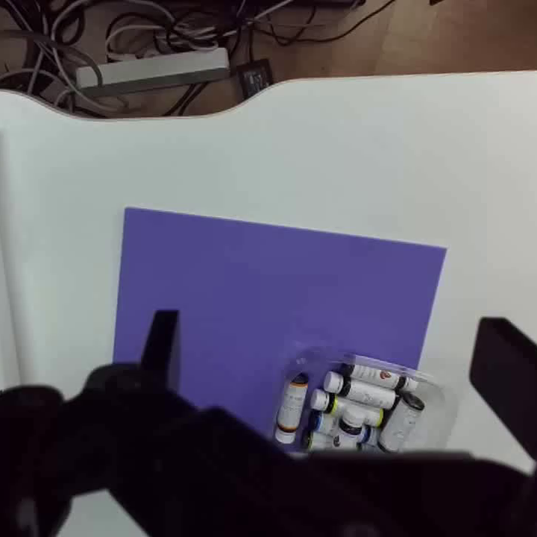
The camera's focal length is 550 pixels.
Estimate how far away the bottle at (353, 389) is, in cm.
58.0
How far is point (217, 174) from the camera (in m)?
0.529
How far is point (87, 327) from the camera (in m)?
0.578
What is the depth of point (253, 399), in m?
0.612
